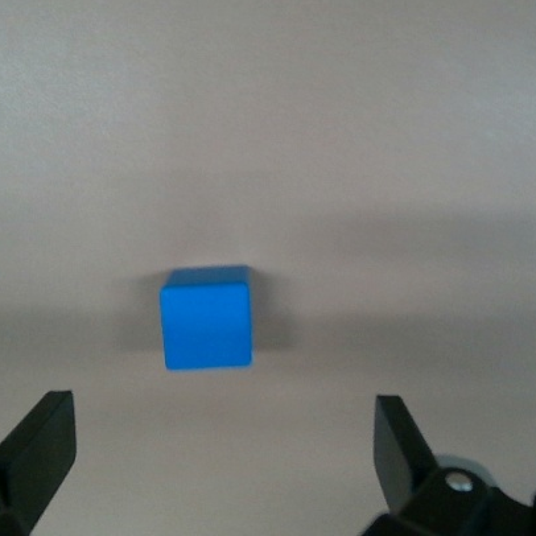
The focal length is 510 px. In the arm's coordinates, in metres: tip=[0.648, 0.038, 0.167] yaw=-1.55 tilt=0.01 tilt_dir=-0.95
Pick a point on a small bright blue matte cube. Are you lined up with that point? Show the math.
Small bright blue matte cube: at (205, 301)
Where the gripper would land: (240, 304)
Gap right in the picture ≈ -0.020 m
Gap up in the picture ≈ 0.002 m
Picture right, in the arm's axes = (cos(yaw), sin(yaw)) = (cos(-1.55), sin(-1.55)) = (0.021, -1.000)
Picture up, in the arm's axes = (-sin(yaw), cos(yaw)) = (1.000, 0.021)
Move = gap right × picture right + gap up × picture up = -0.020 × (0.021, -1.000) + 0.002 × (1.000, 0.021) = (0.002, 0.020) m
New position = tip + move = (0.648, 0.038) + (0.002, 0.020) = (0.650, 0.058) m
Length of the move = √(0.002² + 0.020²) = 0.02010 m
Lined up (within 0.02 m)? 0.02010 ≥ 0.02, so no
